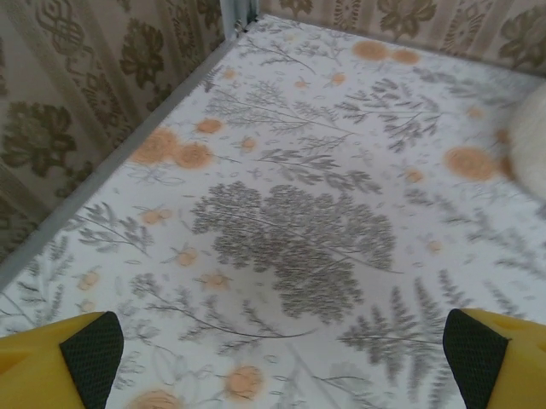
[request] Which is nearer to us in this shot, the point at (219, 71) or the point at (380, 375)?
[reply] From the camera's viewpoint, the closer of the point at (219, 71) and the point at (380, 375) is the point at (380, 375).
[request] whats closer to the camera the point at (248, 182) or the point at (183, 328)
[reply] From the camera's viewpoint, the closer of the point at (248, 182) and the point at (183, 328) is the point at (183, 328).
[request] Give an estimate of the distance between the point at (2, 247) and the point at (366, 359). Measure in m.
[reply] Measured in 3D, the distance from the point at (2, 247) to the point at (366, 359) is 0.308 m.
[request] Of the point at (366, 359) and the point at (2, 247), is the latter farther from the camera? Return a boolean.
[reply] True
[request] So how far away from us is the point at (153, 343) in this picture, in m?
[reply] Looking through the camera, the point at (153, 343) is about 0.209 m away.
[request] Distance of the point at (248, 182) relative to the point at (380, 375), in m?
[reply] Measured point to point, the point at (380, 375) and the point at (248, 182) are 0.169 m apart.
